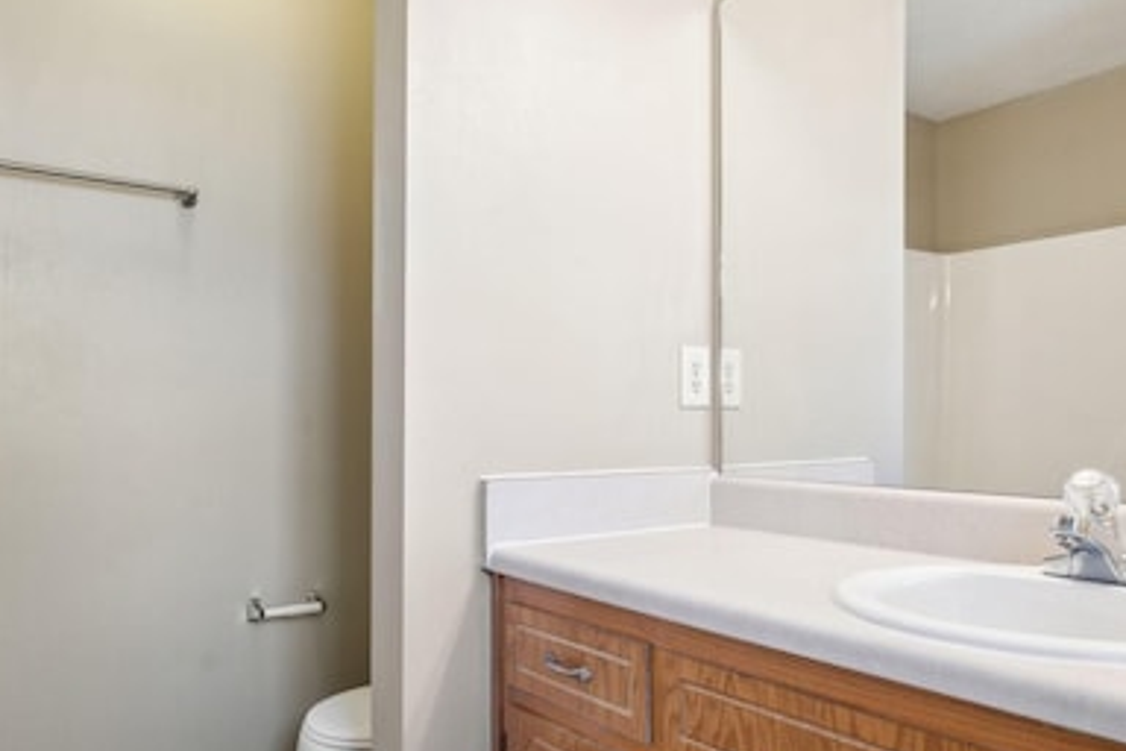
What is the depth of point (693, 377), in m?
1.76
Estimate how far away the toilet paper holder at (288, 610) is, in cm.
217.6
